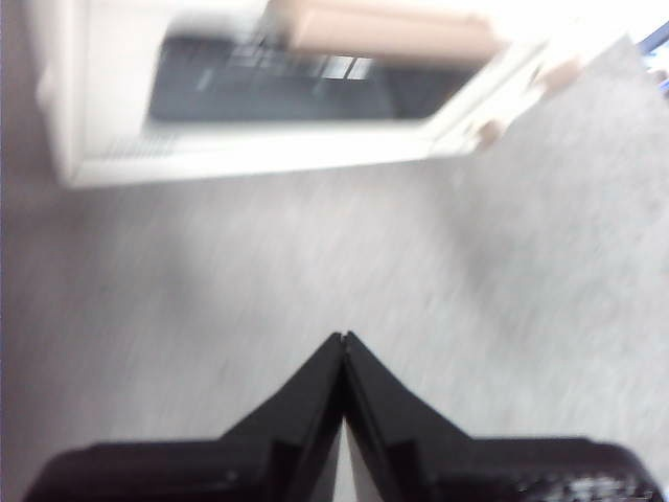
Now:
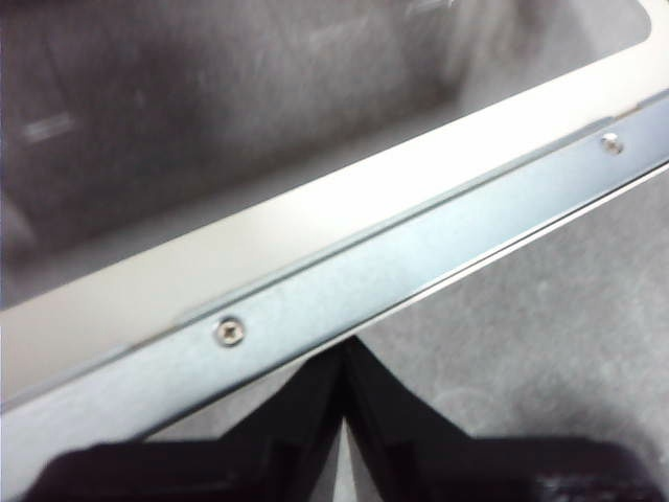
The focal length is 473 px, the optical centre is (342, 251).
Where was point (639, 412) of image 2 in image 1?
hidden
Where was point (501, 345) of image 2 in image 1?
hidden
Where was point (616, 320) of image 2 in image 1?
[464, 392]
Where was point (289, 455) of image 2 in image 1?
on the gripper
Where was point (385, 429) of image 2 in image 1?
on the gripper
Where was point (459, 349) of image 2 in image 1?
hidden
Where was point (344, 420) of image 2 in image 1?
on the gripper
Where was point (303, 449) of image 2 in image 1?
on the gripper
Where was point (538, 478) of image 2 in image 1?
on the gripper
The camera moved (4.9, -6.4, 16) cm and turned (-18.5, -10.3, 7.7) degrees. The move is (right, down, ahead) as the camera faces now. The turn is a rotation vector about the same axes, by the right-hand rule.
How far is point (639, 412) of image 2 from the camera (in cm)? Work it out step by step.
Same point in image 1: hidden, so can't triangulate
Estimated depth ≈ 23.3 cm
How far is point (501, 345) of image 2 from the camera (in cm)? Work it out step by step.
Same point in image 1: hidden, so can't triangulate
Estimated depth ≈ 21.8 cm
